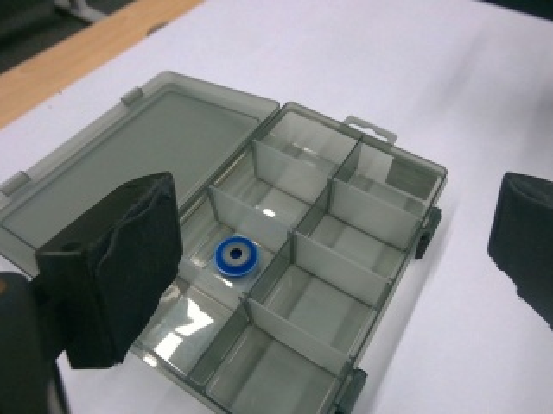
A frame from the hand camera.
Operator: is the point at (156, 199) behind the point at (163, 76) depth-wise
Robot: no
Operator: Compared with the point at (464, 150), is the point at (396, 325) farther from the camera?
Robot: no
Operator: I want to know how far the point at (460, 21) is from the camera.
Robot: 43.7 cm
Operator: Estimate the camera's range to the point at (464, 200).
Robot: 28.2 cm
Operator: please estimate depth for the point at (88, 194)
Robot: 29.0 cm
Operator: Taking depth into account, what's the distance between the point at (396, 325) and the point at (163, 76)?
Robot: 29.3 cm
